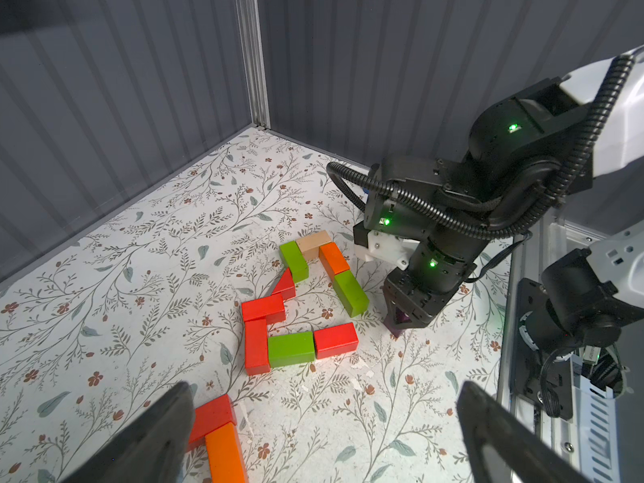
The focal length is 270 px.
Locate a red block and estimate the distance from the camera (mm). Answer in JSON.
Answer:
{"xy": [213, 417], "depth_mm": 304}

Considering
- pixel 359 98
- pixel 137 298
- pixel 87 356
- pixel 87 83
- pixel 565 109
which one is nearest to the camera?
pixel 565 109

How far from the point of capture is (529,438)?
68 millimetres

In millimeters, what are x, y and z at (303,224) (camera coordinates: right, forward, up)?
(-37, 542, 32)

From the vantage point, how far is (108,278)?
44.4cm

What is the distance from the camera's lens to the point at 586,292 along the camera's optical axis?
30.4 centimetres

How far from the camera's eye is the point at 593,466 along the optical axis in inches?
12.20

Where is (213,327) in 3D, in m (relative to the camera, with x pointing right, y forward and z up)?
(-0.160, 0.401, -0.119)

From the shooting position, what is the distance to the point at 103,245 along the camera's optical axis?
0.49 metres

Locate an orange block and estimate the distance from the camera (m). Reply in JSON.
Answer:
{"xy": [227, 454], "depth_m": 0.283}

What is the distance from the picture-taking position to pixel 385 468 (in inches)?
12.01

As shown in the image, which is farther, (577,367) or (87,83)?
(87,83)

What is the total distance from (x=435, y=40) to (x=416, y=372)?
545 millimetres

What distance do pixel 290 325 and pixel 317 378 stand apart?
82 millimetres

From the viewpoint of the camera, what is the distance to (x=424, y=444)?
1.051 feet

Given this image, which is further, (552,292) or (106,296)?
(106,296)

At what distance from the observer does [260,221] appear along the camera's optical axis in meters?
0.54

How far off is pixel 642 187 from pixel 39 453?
961 millimetres

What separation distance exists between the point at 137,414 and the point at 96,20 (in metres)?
0.55
